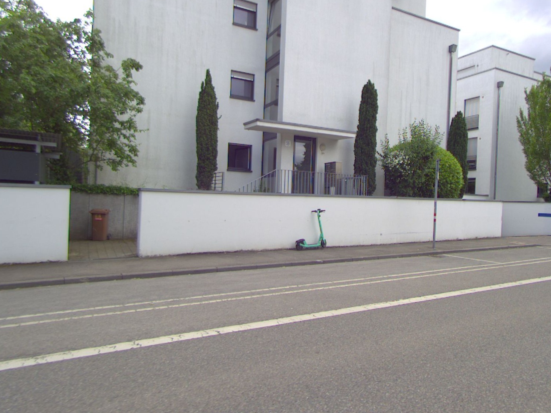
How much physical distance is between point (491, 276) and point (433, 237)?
7241mm

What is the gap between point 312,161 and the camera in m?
15.5

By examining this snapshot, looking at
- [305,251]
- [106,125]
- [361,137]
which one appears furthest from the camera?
[361,137]

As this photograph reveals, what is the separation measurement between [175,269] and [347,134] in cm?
905

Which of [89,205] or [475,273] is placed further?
[89,205]

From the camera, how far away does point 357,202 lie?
13.2 metres

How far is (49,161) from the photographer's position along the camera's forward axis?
12171 mm

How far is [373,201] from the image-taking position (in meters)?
13.6

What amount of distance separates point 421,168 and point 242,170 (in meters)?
7.23

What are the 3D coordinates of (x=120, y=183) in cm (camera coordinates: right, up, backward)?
(-561, 82, -1432)

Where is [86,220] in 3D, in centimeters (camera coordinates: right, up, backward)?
(-579, -39, -1212)

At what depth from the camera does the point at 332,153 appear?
52.6 feet

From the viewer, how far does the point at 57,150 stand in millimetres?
12427

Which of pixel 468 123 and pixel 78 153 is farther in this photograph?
pixel 468 123

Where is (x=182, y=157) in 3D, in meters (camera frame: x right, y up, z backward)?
(-3.58, 1.84, -15.24)

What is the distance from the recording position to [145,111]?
14.6 metres

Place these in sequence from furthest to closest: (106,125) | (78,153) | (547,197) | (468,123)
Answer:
1. (468,123)
2. (547,197)
3. (78,153)
4. (106,125)

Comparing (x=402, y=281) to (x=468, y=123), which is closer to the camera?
(x=402, y=281)

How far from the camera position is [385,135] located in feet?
64.5

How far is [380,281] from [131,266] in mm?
5200

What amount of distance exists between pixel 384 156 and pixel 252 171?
17.8 ft

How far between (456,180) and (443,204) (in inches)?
91.1

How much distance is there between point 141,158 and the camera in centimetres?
1457
